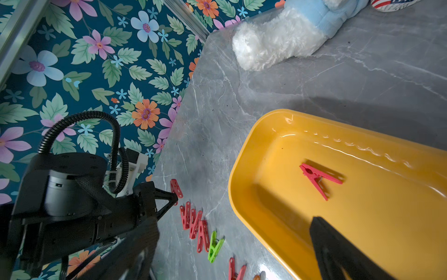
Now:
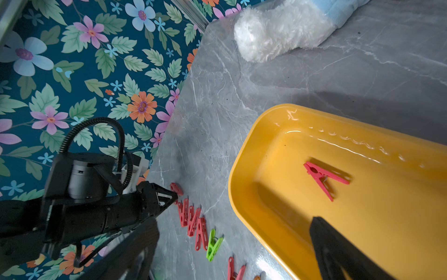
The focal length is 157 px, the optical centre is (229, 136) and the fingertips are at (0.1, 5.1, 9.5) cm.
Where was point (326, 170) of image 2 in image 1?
[321, 170]
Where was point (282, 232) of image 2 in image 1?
[281, 232]
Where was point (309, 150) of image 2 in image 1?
[305, 152]
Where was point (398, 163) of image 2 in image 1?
[386, 163]
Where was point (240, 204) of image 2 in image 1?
[240, 206]
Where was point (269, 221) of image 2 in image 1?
[268, 221]
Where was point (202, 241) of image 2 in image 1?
[204, 243]
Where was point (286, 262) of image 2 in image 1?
[286, 261]
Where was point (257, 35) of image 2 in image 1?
[253, 47]
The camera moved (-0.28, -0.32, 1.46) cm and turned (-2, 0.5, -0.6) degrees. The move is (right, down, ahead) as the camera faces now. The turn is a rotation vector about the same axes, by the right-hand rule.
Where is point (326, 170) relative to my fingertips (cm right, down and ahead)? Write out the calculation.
Same point in image 1: (321, 170)
Lens distortion: small
Corrected for the turn = (321, 170) rotated by (2, -0.5, 0.6) degrees = (318, 165)
Shift in x = 318 - 326 = -8 px, too small to triangulate
Depth by eye: about 22.1 cm
Right of the camera: about 13.6 cm
Down from the camera: about 4.4 cm
From the fingertips = (right, down, depth) - fingertips = (13.6, 4.4, 22.1) - (0.1, 5.1, 9.5) = (13.5, -0.7, 12.6) cm
Between the fingers? no
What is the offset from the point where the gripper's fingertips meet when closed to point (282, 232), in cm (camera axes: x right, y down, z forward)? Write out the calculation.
Same point in image 1: (281, 232)
Lens distortion: small
Corrected for the turn = (281, 232) rotated by (2, -0.5, 0.6) degrees = (277, 225)
Shift in y = 225 - 232 = -7 px, too small to triangulate
Depth by eye: about 21.8 cm
Right of the camera: about 7.3 cm
Down from the camera: about 12.4 cm
From the fingertips = (right, down, depth) - fingertips = (7.3, 12.4, 21.8) - (0.1, 5.1, 9.5) = (7.2, 7.3, 12.3) cm
Between the fingers? no
